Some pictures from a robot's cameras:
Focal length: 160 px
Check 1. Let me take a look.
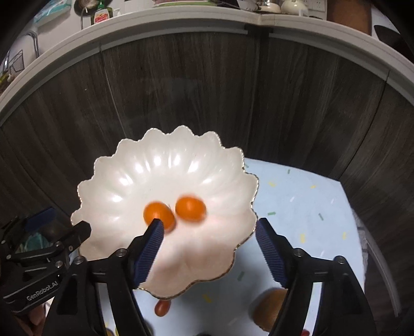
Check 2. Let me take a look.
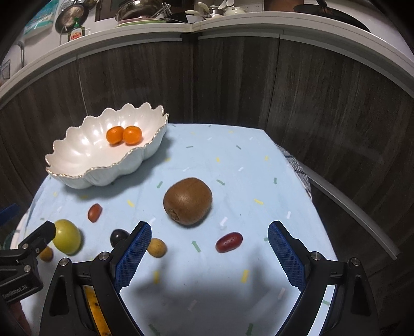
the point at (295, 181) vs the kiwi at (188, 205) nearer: kiwi at (188, 205)
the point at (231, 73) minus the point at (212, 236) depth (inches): 9.3
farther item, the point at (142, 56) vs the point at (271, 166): point at (142, 56)
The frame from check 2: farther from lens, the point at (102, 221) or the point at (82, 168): point at (82, 168)
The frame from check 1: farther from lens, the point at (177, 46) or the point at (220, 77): point at (220, 77)
